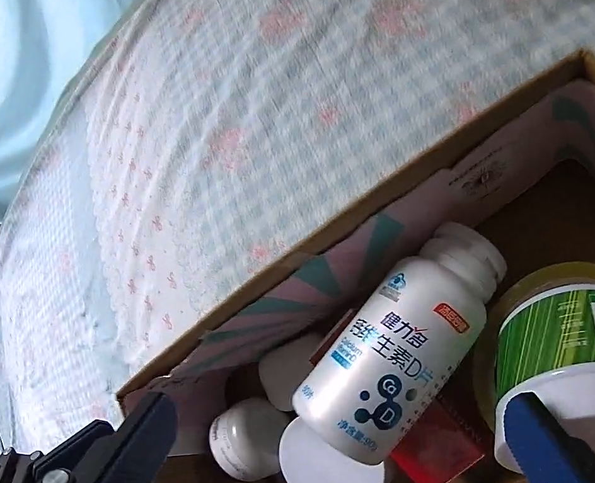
Input: How far away does the surface at (471, 73) sit from the point where this was shot?
Output: 20.7 cm
Input: closest to cam between the surface at (186, 462) and the surface at (317, 439)?
Output: The surface at (317, 439)
Input: how far is the surface at (317, 439) from the surface at (332, 46) in real life
Output: 27.2 cm
Input: What's the range from the camera to the surface at (513, 306)?
Output: 14.3 cm
Input: Distance of the surface at (114, 338) relative to the surface at (186, 462)?
Output: 22.9 cm
Input: Looking at this photo, is the surface at (332, 46) farther from the camera than the surface at (108, 267)?
Output: No
